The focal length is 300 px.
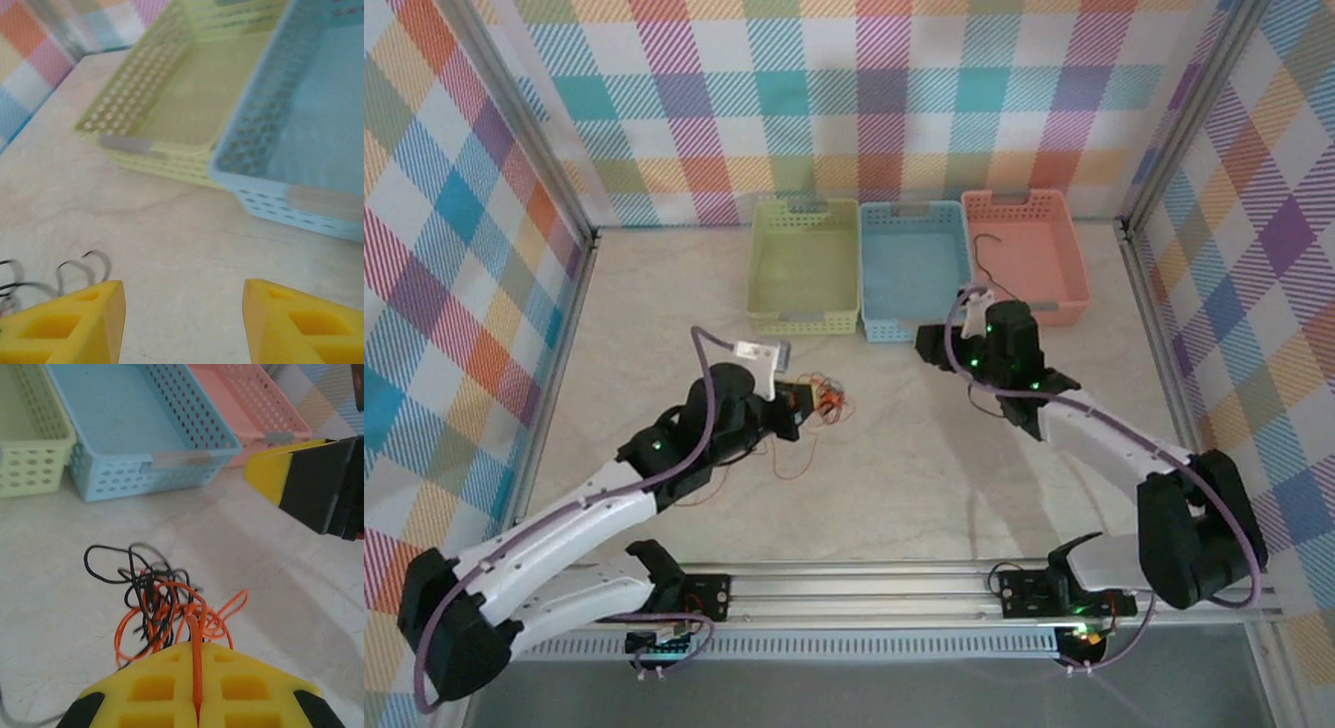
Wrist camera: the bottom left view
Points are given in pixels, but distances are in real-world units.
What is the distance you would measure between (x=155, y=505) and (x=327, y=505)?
9.56 inches

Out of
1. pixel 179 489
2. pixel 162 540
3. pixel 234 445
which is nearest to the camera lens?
pixel 162 540

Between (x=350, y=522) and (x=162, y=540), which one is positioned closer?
(x=350, y=522)

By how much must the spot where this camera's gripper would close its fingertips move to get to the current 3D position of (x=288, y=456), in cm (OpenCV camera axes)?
(6.0, -9.0, 8.6)

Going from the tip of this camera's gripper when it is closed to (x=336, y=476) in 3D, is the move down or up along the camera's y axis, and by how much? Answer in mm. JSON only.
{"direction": "up", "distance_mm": 77}

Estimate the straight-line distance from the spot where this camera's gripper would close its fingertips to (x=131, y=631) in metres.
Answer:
0.212

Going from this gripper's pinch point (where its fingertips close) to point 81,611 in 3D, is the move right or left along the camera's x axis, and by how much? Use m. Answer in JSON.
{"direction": "left", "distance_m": 0.099}

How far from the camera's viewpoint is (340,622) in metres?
0.420

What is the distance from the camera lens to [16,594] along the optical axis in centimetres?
26.8

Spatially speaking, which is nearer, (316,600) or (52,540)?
(52,540)

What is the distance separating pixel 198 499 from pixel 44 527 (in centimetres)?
20.6

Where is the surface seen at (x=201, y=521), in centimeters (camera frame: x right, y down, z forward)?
(2.7, -3.4, 40.7)

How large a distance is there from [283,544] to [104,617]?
0.293 metres

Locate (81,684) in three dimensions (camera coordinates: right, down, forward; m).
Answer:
(-0.084, 0.116, 0.252)

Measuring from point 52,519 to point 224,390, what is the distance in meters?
0.489

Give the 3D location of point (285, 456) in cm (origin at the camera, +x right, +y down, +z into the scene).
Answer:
(6.4, -5.5, 18.0)

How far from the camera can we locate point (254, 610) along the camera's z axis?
367 millimetres

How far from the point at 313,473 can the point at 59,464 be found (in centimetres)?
23.4

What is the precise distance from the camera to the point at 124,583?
1.035 feet

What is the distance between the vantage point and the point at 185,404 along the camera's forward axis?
0.450 meters

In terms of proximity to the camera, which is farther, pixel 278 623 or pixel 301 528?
pixel 301 528

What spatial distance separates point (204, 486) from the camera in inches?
17.61

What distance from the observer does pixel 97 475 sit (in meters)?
0.305

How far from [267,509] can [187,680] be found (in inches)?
17.59

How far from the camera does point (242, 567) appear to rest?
15.52 inches

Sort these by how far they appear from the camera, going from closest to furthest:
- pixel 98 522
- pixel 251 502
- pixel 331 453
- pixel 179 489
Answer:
pixel 331 453
pixel 98 522
pixel 179 489
pixel 251 502

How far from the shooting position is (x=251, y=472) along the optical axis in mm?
201
